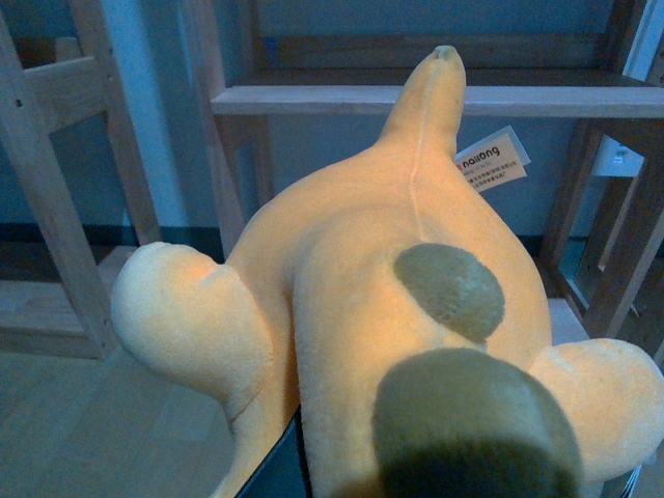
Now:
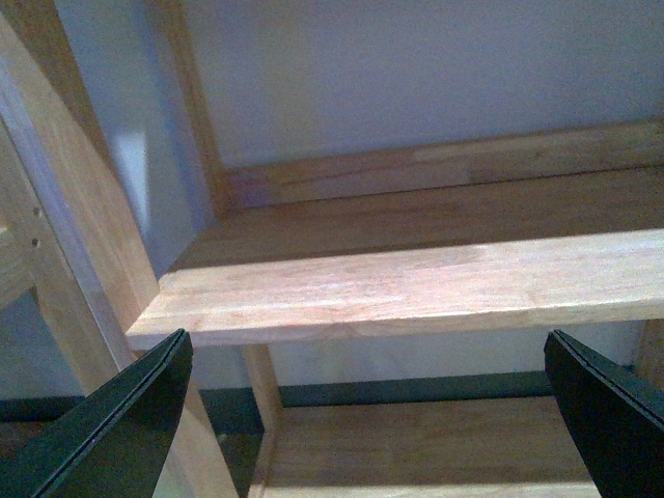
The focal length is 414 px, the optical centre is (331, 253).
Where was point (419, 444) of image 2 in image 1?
hidden
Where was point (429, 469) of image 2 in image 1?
hidden
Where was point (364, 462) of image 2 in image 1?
hidden
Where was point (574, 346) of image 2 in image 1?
on the gripper
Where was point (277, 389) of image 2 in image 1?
hidden
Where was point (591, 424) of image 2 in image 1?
on the gripper
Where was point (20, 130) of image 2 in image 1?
out of view
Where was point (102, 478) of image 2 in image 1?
on the gripper
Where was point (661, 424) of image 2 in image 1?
on the gripper
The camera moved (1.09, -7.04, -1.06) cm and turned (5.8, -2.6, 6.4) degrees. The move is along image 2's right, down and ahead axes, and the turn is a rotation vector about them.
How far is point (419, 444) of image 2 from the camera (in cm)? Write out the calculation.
Same point in image 1: hidden, so can't triangulate
Estimated depth ≈ 66.5 cm
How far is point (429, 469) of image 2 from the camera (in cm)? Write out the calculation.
Same point in image 1: hidden, so can't triangulate
Estimated depth ≈ 62.6 cm
